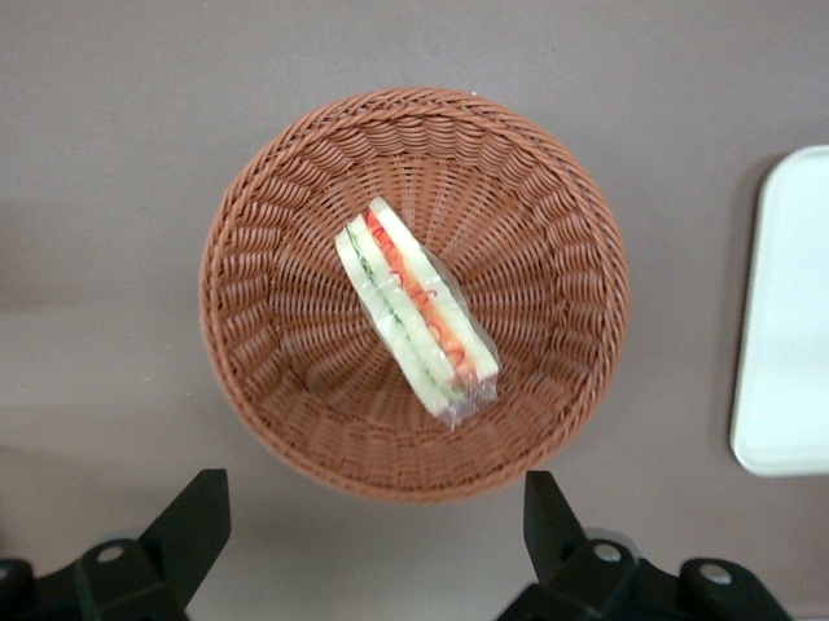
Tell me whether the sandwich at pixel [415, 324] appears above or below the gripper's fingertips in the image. above
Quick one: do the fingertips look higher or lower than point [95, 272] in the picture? lower
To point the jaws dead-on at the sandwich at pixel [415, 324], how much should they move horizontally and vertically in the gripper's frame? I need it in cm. 1.1 centimetres to the right, 2.7 centimetres up
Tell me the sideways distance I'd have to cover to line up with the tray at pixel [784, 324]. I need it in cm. 30.8 centimetres to the right
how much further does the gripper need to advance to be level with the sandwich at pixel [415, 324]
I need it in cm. 13.5 centimetres
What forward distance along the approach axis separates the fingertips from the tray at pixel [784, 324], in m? 0.241 metres
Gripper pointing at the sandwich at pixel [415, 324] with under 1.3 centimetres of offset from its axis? no
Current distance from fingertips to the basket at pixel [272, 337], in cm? 25.0 centimetres
